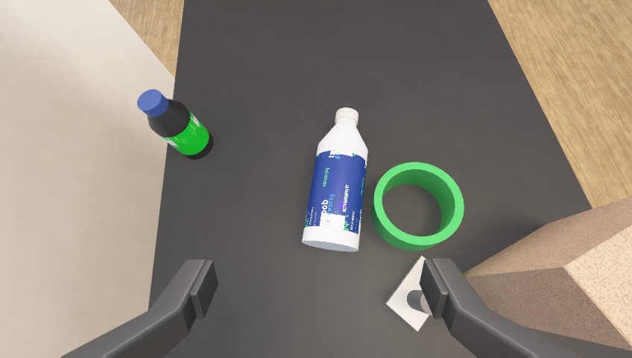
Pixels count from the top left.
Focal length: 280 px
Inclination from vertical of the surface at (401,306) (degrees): 90 deg
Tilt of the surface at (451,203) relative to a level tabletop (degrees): 89 deg
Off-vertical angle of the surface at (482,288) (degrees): 0 deg
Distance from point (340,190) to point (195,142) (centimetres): 21.8 centimeters
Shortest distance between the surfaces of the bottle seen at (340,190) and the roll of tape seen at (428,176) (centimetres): 1.1 centimeters
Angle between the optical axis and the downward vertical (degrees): 23 deg
